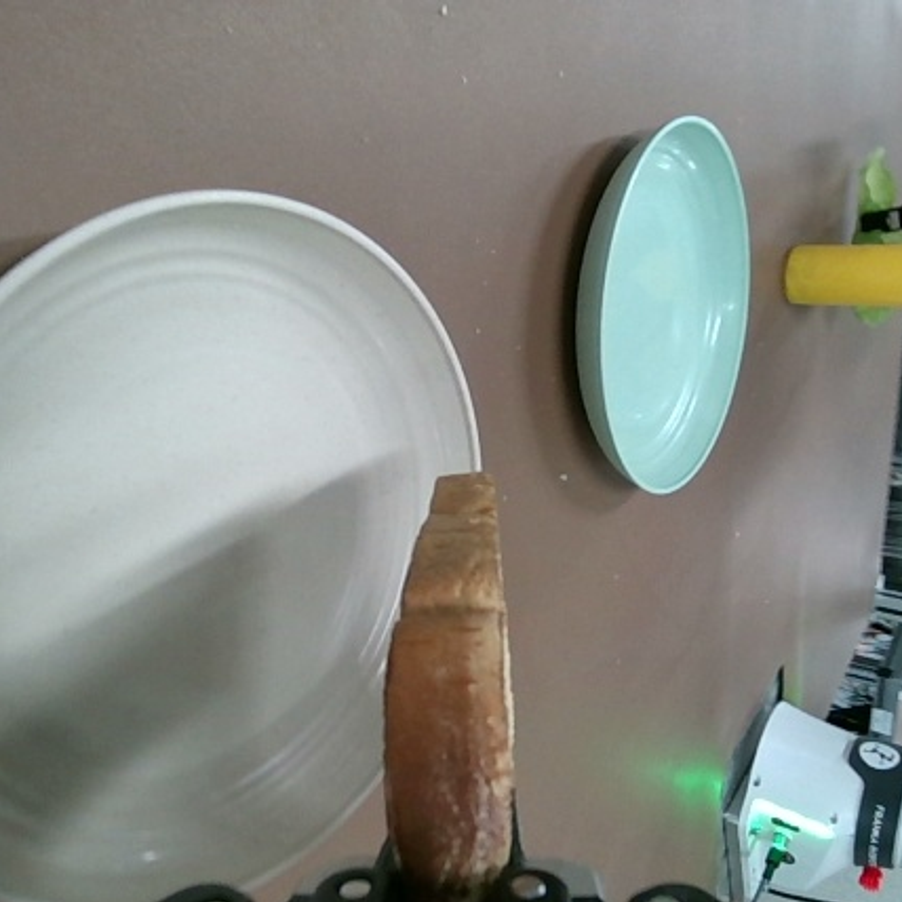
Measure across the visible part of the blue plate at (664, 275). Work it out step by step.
Real size ≈ 19.6 cm
Opposite edges: (663, 127), (663, 492)
Size in pixels = 492 − 127 = 365 px
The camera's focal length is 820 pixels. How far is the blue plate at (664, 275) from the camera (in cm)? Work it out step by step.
Distance from the camera = focal length × real size / size in pixels = 820 × 19.6 / 365 = 44.0 cm
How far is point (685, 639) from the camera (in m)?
0.631
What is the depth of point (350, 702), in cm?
29.5
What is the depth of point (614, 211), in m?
0.377
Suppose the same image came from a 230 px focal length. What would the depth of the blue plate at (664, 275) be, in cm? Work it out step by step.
Distance from the camera = focal length × real size / size in pixels = 230 × 19.6 / 365 = 12.4 cm
